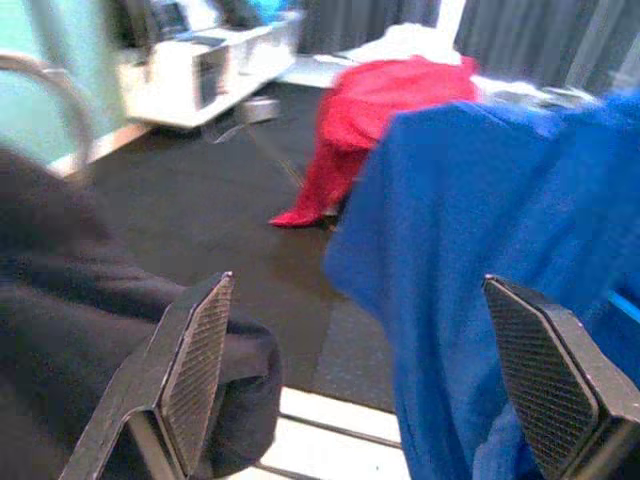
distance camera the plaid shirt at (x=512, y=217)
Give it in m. I don't see the plaid shirt anywhere in the frame.
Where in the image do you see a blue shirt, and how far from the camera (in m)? (x=500, y=190), 0.250 meters
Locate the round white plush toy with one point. I don't see the round white plush toy anywhere in the frame.
